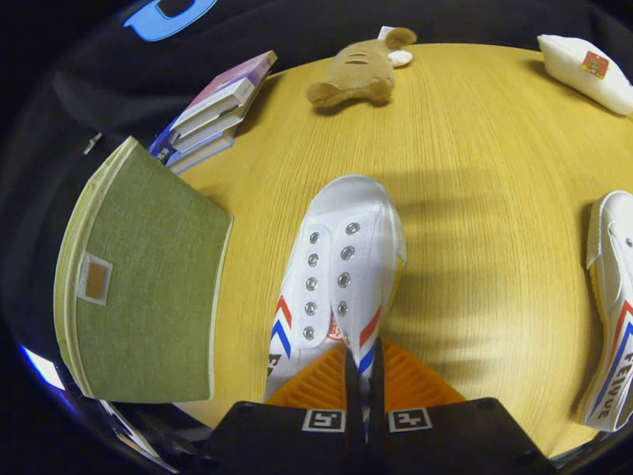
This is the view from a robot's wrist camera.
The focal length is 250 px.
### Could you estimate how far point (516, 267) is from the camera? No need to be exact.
I'd say 15 centimetres.

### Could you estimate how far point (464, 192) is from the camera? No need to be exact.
I'd say 20 centimetres.

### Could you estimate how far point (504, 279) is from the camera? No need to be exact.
I'd say 15 centimetres.

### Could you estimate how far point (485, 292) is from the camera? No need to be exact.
I'd say 15 centimetres.

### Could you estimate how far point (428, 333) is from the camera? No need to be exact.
I'd say 16 centimetres.

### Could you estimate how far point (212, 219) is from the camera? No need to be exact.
I'd say 28 centimetres.

